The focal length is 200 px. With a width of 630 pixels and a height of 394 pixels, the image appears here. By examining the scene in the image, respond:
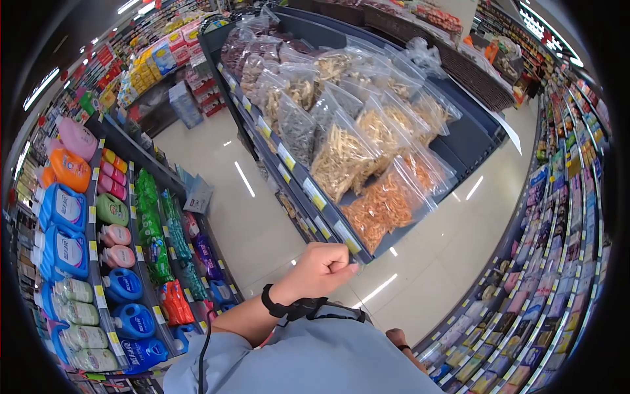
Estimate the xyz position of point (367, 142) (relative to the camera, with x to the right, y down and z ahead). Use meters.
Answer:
(0.115, -0.094, 0.389)

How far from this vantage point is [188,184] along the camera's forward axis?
1587 millimetres

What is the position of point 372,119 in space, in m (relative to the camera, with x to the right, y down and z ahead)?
(0.139, -0.154, 0.415)

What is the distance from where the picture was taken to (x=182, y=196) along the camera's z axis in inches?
59.25

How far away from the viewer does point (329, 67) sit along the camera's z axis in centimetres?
43.9

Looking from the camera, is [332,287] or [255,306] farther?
[255,306]

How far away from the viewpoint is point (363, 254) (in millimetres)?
417

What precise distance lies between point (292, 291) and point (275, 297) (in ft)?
0.121

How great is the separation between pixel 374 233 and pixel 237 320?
32.1 centimetres

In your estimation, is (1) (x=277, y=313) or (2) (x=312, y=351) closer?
(2) (x=312, y=351)

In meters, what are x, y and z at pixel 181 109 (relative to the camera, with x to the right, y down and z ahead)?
(-1.736, -1.071, 2.151)

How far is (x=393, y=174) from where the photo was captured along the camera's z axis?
39.7cm

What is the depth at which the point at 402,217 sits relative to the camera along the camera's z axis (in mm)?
364

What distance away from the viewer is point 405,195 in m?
0.389

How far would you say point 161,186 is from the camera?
4.132ft

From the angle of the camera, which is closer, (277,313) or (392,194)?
(277,313)

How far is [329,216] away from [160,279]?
0.986m

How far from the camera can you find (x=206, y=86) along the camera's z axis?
6.912 ft

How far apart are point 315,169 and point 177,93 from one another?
2.571 meters

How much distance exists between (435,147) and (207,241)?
5.559 feet

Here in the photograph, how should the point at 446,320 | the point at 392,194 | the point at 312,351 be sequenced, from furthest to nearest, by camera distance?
the point at 446,320, the point at 392,194, the point at 312,351

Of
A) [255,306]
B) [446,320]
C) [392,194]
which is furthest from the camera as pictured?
[446,320]

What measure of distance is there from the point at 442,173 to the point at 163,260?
4.189 ft
